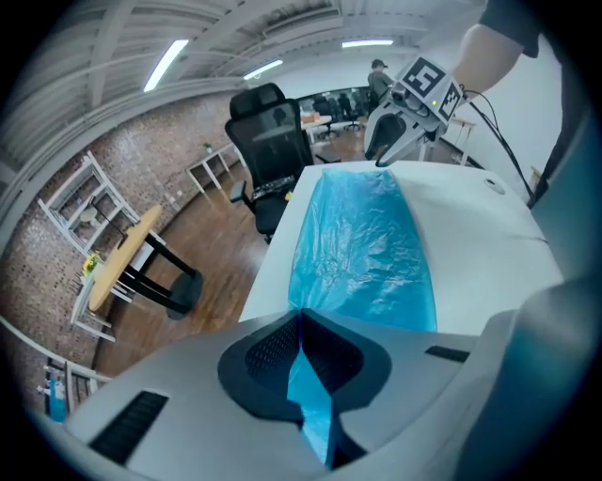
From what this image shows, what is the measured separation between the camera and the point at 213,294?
1.093 m

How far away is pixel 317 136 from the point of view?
3616 millimetres

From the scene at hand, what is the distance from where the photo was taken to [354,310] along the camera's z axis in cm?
13.1

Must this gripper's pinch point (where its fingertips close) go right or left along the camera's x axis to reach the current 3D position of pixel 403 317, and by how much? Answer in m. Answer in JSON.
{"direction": "right", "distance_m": 0.094}

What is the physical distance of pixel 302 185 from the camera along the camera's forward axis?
312mm

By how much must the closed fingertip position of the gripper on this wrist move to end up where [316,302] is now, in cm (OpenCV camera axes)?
(1.2, 1.7, 3.4)

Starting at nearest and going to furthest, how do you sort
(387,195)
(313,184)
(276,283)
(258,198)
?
(276,283) < (387,195) < (313,184) < (258,198)

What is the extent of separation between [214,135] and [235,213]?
319.9 cm

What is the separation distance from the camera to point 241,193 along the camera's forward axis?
705mm

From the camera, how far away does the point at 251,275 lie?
1138 mm

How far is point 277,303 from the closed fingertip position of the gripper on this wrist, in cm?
6.0

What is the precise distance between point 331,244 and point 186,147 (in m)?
4.174

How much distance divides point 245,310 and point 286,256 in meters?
0.087

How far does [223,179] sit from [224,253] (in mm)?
2670

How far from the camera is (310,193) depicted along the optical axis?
0.280m

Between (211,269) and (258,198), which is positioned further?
(211,269)

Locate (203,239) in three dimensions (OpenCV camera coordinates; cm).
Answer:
(-127.1, 2.8, 170.7)

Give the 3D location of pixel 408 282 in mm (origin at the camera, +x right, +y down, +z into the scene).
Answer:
(120, 49, 128)

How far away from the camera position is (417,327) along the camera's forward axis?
0.105 meters

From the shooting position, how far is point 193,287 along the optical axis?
1.180 metres

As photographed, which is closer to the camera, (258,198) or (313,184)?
(313,184)

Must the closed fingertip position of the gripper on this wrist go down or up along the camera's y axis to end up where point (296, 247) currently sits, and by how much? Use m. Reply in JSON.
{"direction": "up", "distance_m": 0.039}

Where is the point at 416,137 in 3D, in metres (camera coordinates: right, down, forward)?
(0.182, -0.154, 0.154)

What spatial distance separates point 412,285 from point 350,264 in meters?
0.074

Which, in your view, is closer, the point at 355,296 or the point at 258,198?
the point at 355,296

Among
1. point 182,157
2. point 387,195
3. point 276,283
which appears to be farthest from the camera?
point 182,157

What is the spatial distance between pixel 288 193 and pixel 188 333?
1412mm
